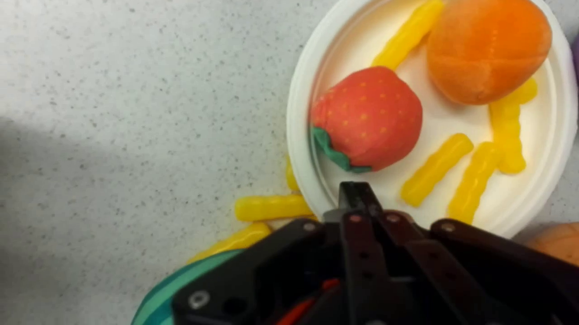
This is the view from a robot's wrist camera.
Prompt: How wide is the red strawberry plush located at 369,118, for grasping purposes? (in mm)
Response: Roughly 51 mm

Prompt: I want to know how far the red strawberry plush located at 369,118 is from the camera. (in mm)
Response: Roughly 152 mm

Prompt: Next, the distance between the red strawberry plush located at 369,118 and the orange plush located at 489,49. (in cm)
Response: Roughly 6.3 cm

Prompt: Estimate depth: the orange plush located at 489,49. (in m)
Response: Roughly 0.152 m

